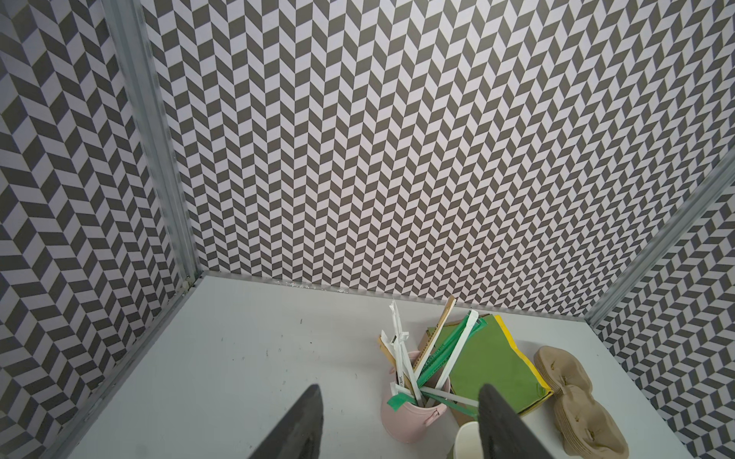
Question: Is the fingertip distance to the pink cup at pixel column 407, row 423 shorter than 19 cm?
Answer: no

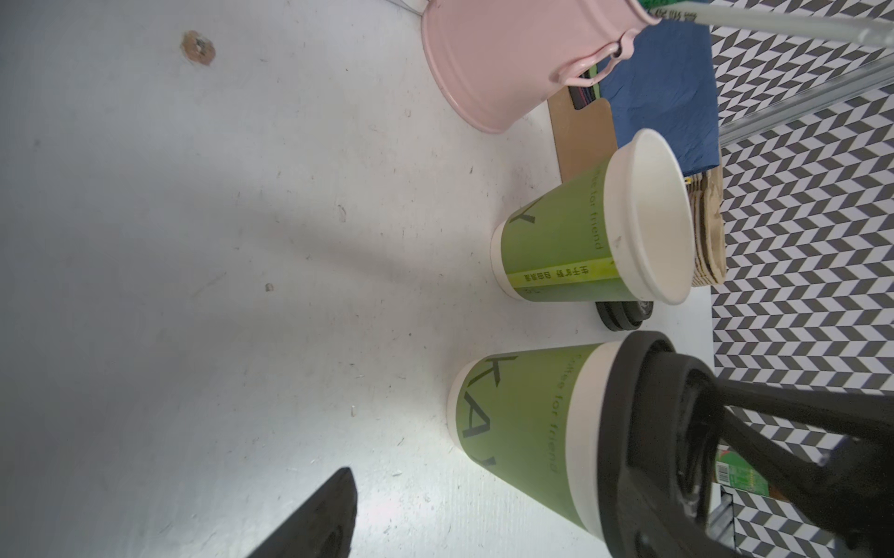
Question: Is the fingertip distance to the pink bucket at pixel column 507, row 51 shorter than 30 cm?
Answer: yes

